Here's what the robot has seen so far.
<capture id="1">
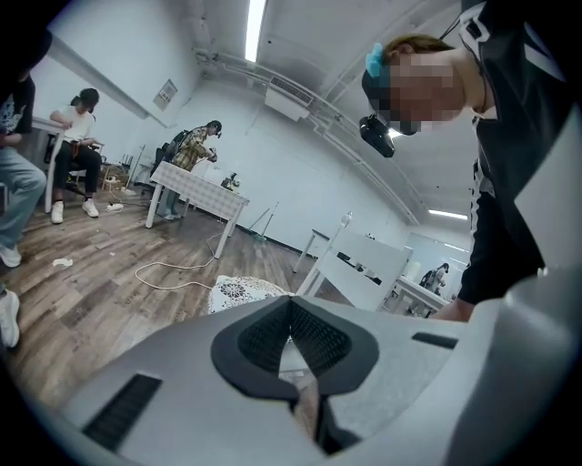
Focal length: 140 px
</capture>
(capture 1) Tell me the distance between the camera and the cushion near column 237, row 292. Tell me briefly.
Looks like 44 cm.

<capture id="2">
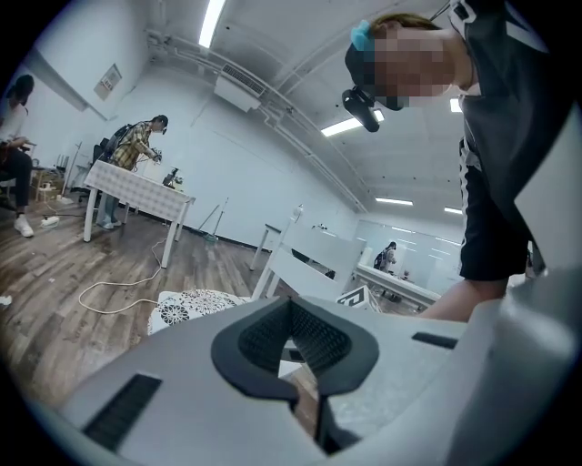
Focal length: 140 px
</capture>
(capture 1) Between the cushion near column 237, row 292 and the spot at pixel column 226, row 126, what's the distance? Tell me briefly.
355 cm

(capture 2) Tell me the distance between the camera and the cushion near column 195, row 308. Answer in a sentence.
The cushion near column 195, row 308 sits about 35 cm away.

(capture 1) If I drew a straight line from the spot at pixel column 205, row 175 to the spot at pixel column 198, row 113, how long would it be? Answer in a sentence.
That's roughly 220 cm.

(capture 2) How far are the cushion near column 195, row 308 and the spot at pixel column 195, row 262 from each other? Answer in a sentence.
The distance is about 149 cm.

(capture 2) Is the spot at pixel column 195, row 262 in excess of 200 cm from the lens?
No.

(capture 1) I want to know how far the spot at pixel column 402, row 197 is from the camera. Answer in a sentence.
That's 400 cm.

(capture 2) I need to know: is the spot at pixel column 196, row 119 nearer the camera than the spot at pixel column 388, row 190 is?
Yes.

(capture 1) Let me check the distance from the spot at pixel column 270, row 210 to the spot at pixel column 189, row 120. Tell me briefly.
approx 296 cm

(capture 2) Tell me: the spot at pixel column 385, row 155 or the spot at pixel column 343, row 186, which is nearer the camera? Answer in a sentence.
That's the spot at pixel column 385, row 155.

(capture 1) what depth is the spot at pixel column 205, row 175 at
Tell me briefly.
171 cm, roughly.

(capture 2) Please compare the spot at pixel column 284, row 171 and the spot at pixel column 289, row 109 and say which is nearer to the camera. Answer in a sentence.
The spot at pixel column 289, row 109 is closer.

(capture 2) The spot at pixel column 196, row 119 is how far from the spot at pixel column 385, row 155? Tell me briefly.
479 cm

